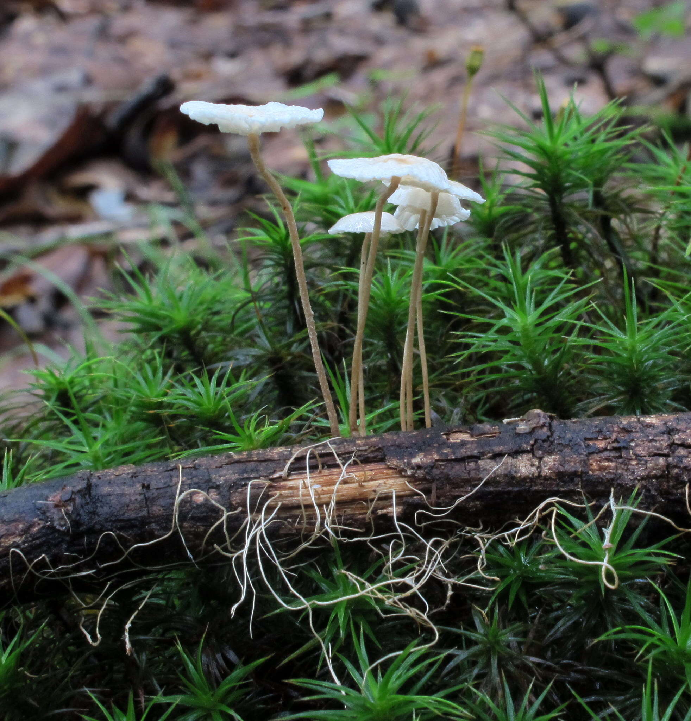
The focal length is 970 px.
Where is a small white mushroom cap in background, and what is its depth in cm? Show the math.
Position in the image: (250, 116)
Edge pixels: (181, 112), (319, 119)
Apparent size = √((319 − 181)² + (119 − 112)²) = 138 px
True size ≈ 1.7 cm
Distance from the camera = focal length × true size ÷ apparent size = 970 × 1.7 ÷ 138 = 11.9 cm
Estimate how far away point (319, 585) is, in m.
0.133
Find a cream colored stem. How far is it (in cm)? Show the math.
Position in the image: (299, 275)
Edge pixels: (256, 135), (338, 436)
Apparent size = √((338 − 256)² + (436 − 135)²) = 312 px
True size ≈ 4.3 cm
Distance from the camera = focal length × true size ÷ apparent size = 970 × 4.3 ÷ 312 = 13.4 cm
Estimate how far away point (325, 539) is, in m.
0.132
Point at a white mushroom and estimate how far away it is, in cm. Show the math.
Position in the image: (252, 129)
Edge pixels: (246, 106), (339, 434)
Apparent size = √((339 − 246)² + (434 − 106)²) = 341 px
True size ≈ 4.3 cm
Distance from the camera = focal length × true size ÷ apparent size = 970 × 4.3 ÷ 341 = 12.2 cm
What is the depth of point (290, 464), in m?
0.132
